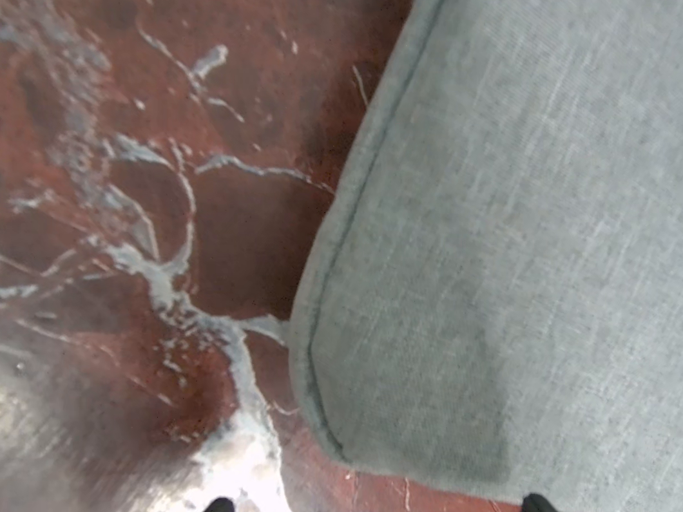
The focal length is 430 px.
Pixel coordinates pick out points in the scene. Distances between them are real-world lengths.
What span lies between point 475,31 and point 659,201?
0.060 m

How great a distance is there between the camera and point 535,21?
98 mm

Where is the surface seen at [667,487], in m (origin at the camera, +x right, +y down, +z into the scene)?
(0.090, 0.060, 0.110)

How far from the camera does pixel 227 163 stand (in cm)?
10.5

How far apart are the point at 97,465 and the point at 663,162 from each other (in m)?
0.152

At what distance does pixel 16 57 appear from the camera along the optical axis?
3.57 inches

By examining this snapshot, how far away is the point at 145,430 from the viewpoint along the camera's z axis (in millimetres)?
106

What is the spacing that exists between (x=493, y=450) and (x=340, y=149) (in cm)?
8.1

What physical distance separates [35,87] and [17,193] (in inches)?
0.79

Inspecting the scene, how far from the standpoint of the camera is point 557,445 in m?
0.105

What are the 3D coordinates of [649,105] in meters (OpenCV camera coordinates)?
(0.075, -0.034, 0.100)

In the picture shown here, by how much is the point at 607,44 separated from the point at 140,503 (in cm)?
15.2

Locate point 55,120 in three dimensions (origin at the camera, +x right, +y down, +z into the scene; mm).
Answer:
(-57, -26, 94)

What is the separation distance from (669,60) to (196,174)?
0.383ft

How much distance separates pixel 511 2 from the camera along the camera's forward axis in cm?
9.8

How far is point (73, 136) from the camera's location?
0.312ft

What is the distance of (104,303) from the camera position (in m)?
0.101

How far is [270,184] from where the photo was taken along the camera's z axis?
109 mm
